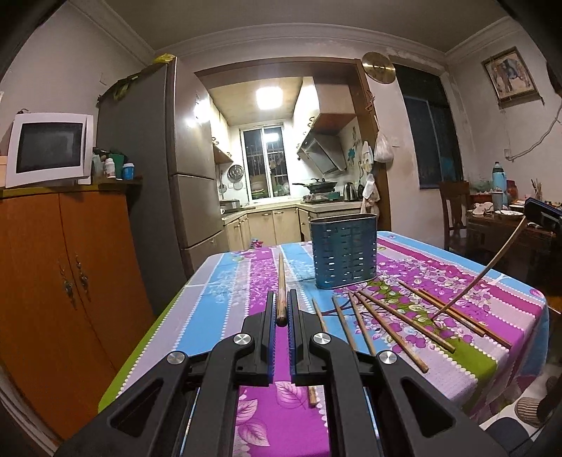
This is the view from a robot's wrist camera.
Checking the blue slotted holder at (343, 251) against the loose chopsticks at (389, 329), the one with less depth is the loose chopsticks.
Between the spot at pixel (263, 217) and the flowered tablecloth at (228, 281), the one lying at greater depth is the spot at pixel (263, 217).
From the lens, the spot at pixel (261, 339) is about 8.3 cm away.
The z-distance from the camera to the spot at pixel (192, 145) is 101.4 cm.
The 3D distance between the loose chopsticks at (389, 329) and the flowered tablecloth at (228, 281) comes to 40.7 cm.
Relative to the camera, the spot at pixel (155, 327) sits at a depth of 33.9 cm.
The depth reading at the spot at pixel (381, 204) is 163.4 cm.
